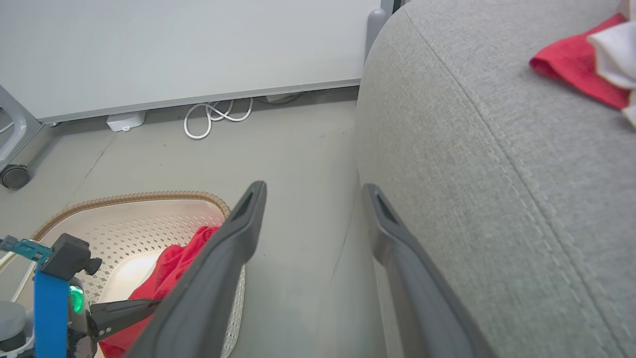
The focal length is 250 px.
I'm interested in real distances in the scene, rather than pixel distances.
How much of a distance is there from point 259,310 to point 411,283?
0.398m

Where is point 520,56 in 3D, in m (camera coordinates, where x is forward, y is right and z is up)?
(0.153, 0.136, 0.080)

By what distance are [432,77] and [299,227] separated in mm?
363

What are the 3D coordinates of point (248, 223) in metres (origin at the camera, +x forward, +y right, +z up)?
(0.082, -0.023, -0.016)

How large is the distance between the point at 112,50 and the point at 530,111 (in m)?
0.753

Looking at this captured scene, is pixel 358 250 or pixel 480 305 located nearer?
pixel 480 305

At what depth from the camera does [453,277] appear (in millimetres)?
131

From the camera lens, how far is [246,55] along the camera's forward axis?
576 mm

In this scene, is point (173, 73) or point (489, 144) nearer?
point (489, 144)

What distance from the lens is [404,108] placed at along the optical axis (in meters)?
0.210

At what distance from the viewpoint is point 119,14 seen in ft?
1.574

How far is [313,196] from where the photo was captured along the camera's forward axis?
524 mm

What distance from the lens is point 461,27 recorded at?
199 mm

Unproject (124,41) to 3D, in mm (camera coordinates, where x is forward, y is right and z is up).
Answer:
(521, -424, 303)

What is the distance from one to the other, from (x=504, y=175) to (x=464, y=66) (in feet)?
0.313

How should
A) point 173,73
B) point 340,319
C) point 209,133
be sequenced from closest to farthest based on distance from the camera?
point 340,319
point 173,73
point 209,133

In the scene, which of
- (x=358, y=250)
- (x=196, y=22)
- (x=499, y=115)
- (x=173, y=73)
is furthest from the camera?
(x=173, y=73)

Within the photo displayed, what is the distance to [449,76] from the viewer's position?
0.176 metres

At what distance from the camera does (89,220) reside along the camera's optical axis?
0.360m

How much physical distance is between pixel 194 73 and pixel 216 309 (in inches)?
26.32

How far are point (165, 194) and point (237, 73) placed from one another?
38.7 cm

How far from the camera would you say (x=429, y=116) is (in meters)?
0.178

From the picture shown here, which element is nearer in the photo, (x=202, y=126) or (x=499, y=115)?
(x=499, y=115)
